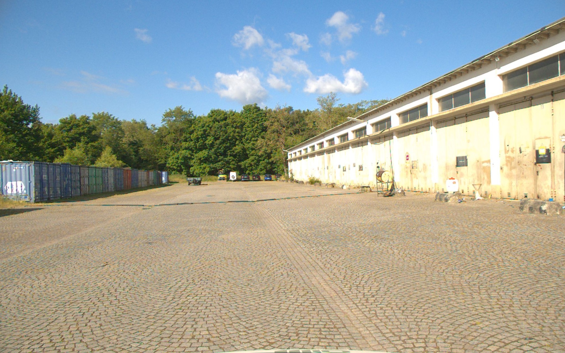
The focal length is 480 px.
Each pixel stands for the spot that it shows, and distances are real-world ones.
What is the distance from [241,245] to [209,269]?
2687mm

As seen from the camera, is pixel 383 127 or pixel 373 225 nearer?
pixel 373 225

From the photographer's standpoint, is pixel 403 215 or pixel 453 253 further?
pixel 403 215

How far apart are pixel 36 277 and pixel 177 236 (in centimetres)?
472

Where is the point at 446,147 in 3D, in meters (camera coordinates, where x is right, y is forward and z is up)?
(8.14, 24.23, 1.27)

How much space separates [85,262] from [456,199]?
14.4 m

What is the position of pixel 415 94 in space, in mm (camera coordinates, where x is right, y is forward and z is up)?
(7384, 27411, 4365)

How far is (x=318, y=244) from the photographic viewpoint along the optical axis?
10.2m

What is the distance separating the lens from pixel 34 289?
6686mm

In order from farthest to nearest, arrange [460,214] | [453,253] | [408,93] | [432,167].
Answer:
[408,93] > [432,167] > [460,214] > [453,253]

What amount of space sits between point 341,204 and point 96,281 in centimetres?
1602

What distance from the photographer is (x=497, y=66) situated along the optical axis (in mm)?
19186

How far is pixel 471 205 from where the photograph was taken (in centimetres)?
1766

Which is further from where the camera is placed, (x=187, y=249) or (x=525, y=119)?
(x=525, y=119)

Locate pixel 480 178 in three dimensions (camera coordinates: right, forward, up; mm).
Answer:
(8561, 21037, -218)

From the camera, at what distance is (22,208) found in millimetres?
26164

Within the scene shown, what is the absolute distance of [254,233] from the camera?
12635 millimetres

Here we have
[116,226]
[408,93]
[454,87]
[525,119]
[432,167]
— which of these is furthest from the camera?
[408,93]

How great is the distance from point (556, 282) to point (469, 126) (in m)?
17.0

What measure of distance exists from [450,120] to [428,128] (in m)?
2.72

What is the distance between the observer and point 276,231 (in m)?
13.2

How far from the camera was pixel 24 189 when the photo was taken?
98.8 ft

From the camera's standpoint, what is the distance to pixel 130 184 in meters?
61.0
